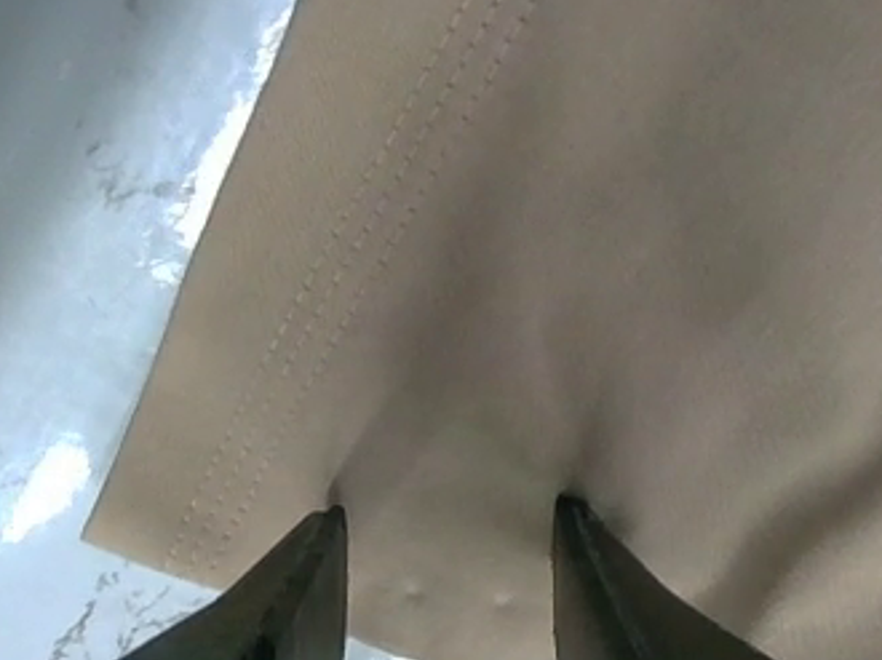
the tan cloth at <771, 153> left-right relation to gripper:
right
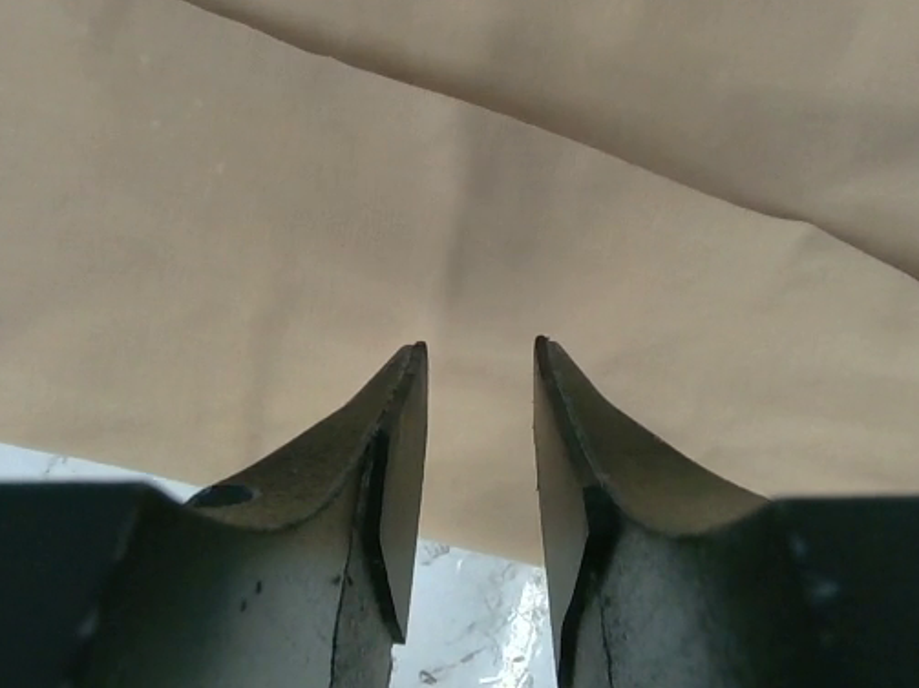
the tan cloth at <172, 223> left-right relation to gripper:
left
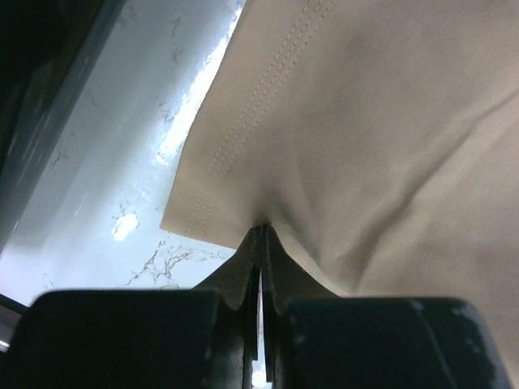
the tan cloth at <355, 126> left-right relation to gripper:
right
